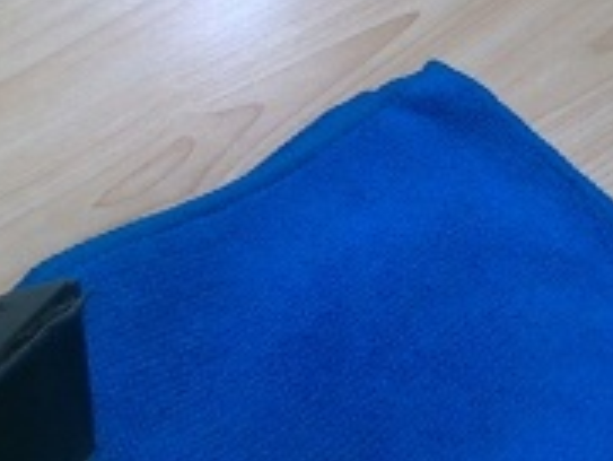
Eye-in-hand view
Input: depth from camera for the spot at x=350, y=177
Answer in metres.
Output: 0.211 m
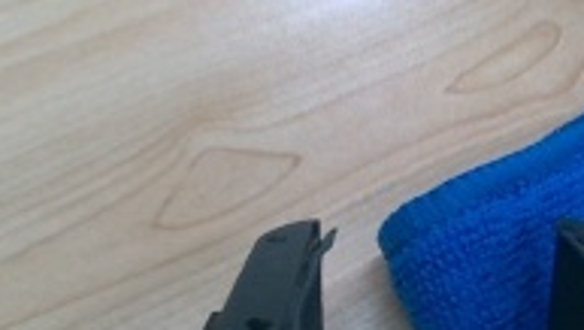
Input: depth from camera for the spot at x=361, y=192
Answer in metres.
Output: 0.131 m
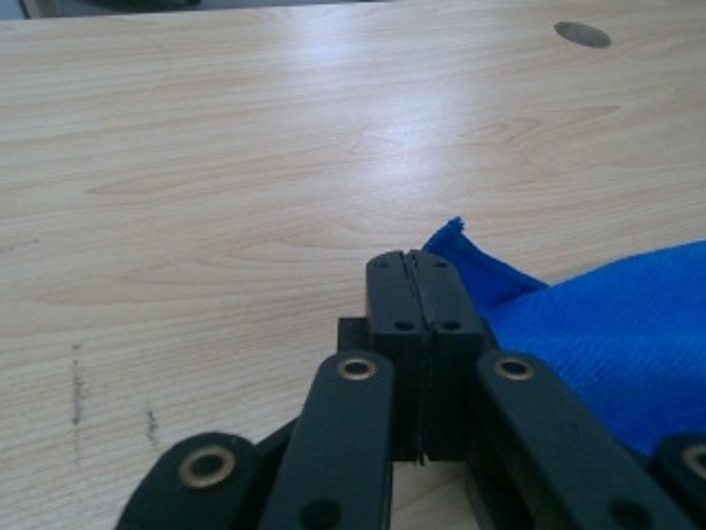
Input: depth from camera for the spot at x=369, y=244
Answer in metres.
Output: 0.212 m
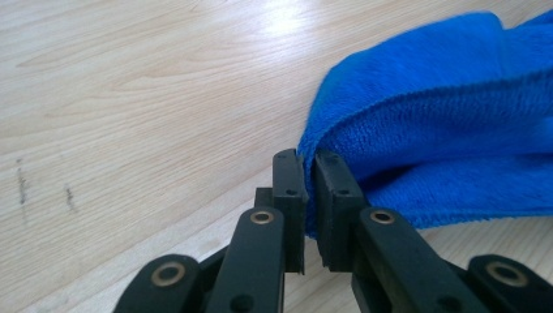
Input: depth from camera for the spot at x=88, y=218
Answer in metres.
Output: 0.141 m
